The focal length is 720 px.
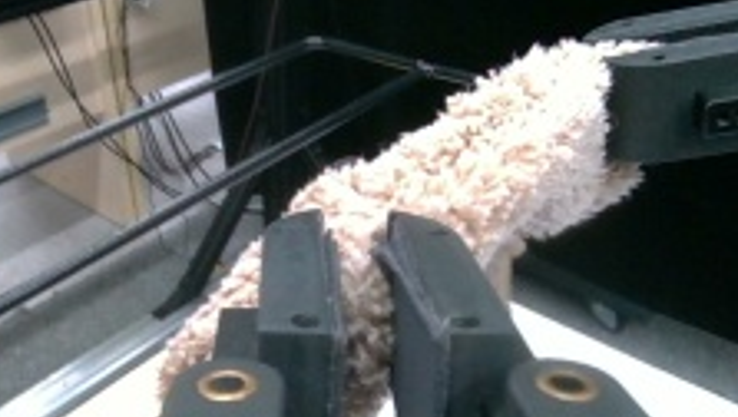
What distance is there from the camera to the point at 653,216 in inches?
53.94

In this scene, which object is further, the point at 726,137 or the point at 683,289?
the point at 683,289

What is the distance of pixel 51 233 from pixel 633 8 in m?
1.36

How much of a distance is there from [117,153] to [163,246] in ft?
0.80

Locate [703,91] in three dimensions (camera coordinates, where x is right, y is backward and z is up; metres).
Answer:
(0.068, -0.157, 0.024)

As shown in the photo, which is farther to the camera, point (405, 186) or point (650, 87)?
point (650, 87)

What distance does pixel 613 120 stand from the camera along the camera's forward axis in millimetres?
162

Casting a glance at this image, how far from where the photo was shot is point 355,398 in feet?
0.32

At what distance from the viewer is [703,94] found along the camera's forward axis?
15.6 centimetres

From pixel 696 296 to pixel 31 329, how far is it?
1.30 metres

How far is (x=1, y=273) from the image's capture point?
5.114ft

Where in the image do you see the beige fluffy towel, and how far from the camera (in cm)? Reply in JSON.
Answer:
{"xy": [474, 160], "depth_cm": 13.1}

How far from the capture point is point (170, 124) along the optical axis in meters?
1.81

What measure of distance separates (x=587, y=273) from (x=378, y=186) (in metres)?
1.48

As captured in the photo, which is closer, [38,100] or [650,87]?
[650,87]

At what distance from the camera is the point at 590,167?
161 mm

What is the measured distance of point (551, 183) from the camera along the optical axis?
5.82 inches

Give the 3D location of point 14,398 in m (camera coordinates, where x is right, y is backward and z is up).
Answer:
(-0.655, -1.248, -0.352)
